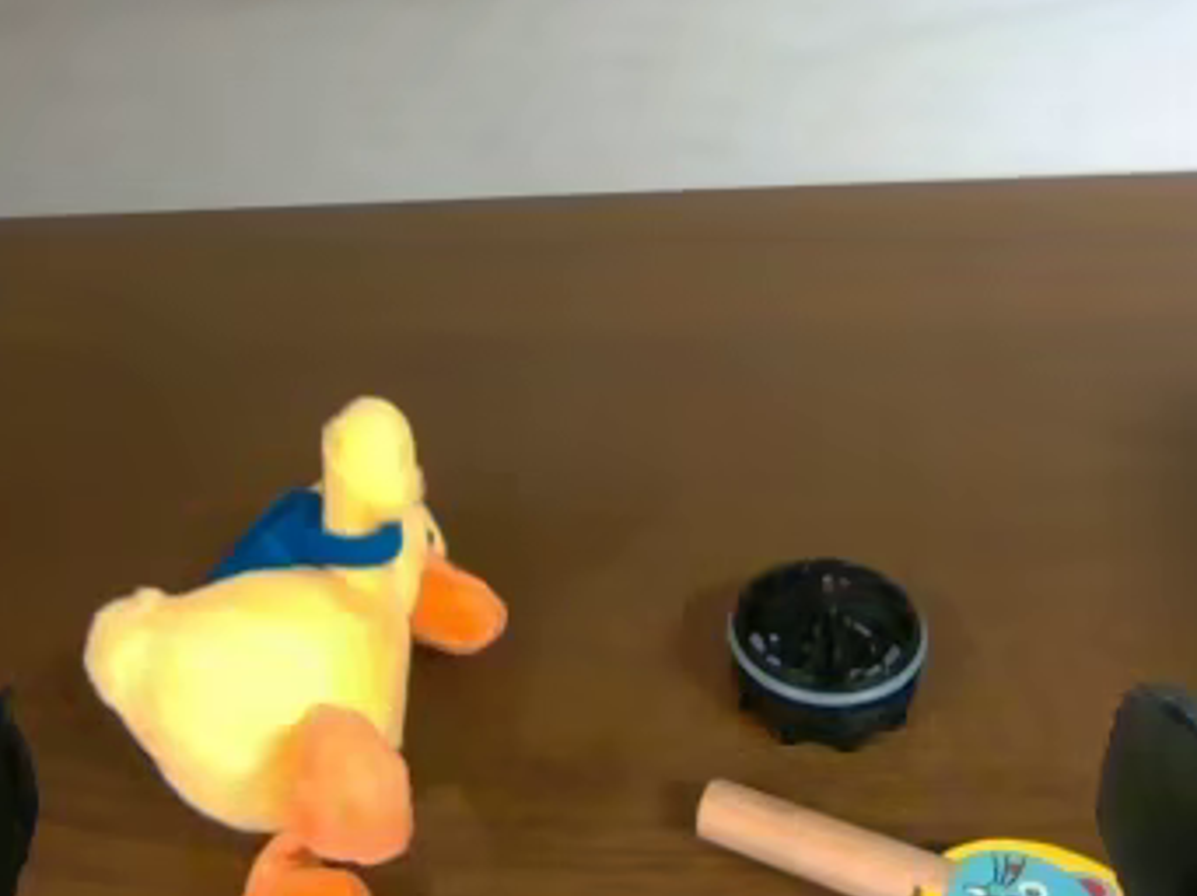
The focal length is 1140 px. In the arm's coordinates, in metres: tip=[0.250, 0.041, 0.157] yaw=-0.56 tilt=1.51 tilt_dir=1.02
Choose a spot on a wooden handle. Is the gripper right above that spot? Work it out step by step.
Wooden handle: at (838, 855)
Spot straight below the gripper: below the image
Gap right in the image ≈ 0.046 m
Gap up in the image ≈ 0.101 m
Image right, in the arm's axes = (cos(yaw), sin(yaw)) = (cos(-0.56), sin(-0.56)) = (0.847, -0.531)
Image up, in the arm's axes = (-sin(yaw), cos(yaw)) = (0.531, 0.847)
Move = gap right × image right + gap up × image up = 0.046 × (0.847, -0.531) + 0.101 × (0.531, 0.847) = (0.093, 0.061) m
New position = tip + move = (0.250, 0.041) + (0.093, 0.061) = (0.343, 0.102) m
Distance to move = √(0.093² + 0.061²) = 0.111 m
Lined up (within 0.02 m)? 0.111 ≥ 0.02, so no
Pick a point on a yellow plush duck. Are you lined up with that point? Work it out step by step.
Yellow plush duck: at (246, 673)
Spot straight below the gripper: below the image
Gap right in the image ≈ -0.088 m
Gap up in the image ≈ 0.127 m
Image right, in the arm's axes = (cos(yaw), sin(yaw)) = (cos(-0.56), sin(-0.56)) = (0.847, -0.531)
Image up, in the arm's axes = (-sin(yaw), cos(yaw)) = (0.531, 0.847)
Move = gap right × image right + gap up × image up = -0.088 × (0.847, -0.531) + 0.127 × (0.531, 0.847) = (-0.007, 0.154) m
New position = tip + move = (0.250, 0.041) + (-0.007, 0.154) = (0.243, 0.195) m
Distance to move = √((-0.007)² + 0.154²) = 0.154 m
Lined up (within 0.02 m)? 0.154 ≥ 0.02, so no
